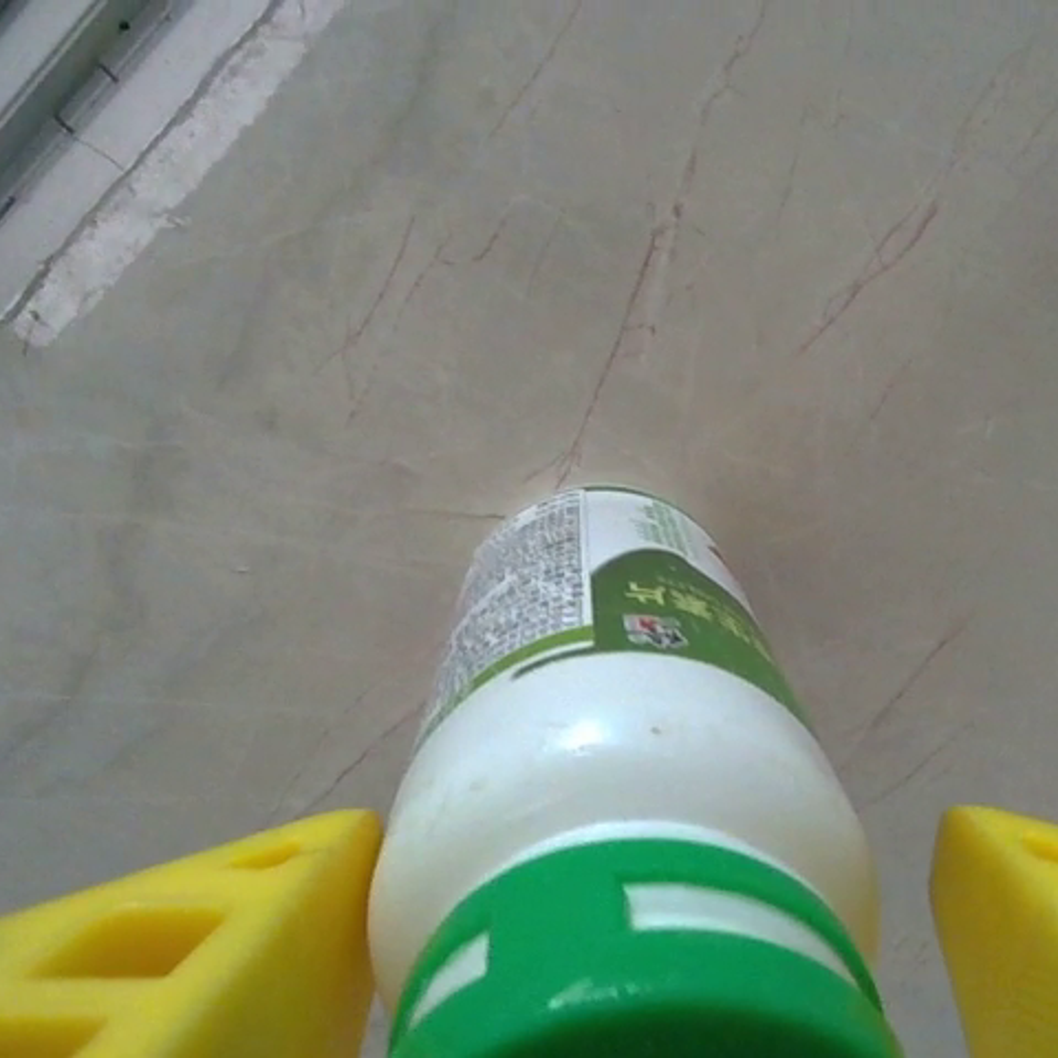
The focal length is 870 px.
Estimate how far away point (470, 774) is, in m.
0.07
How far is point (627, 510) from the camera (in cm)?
13.7
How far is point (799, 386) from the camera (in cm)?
14.9
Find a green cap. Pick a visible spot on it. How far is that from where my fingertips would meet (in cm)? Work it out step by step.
Where the fingertips would meet: pixel (656, 858), depth ≈ 9.3 cm
Green cap: pixel (631, 970), depth ≈ 5.5 cm
Forward = object depth - fingertip depth = 5.5 - 9.3 = -3.8 cm
Right of the fingertips ≈ -0.2 cm
Down from the fingertips ≈ -0.7 cm
Distance = √(forward² + right² + down²) = √((-3.8)² + (-0.2)² + (-0.7)²) = 3.9 cm
